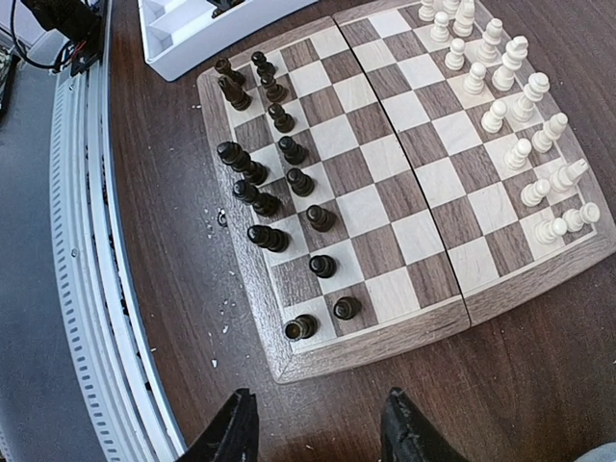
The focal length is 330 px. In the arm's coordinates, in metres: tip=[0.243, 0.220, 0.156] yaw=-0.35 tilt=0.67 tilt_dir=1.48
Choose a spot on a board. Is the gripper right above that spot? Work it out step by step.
Board: at (433, 245)
Going straight down, the gripper lands at: (354, 350)
Offset right in the image ≈ 0.056 m
Offset up in the image ≈ 0.067 m
Image right, in the arm's axes = (cos(yaw), sin(yaw)) = (cos(-0.35), sin(-0.35)) = (0.939, -0.343)
Image up, in the arm's axes = (-sin(yaw), cos(yaw)) = (0.343, 0.939)
Move = offset right · image right + offset up · image up = 0.056 · (0.939, -0.343) + 0.067 · (0.343, 0.939) = (0.076, 0.044) m
Goal = tip + move = (0.243, 0.220) + (0.076, 0.044) = (0.319, 0.264) m
Distance to move = √(0.076² + 0.044²) = 0.088 m
Lined up (within 0.02 m)? 0.088 ≥ 0.02, so no
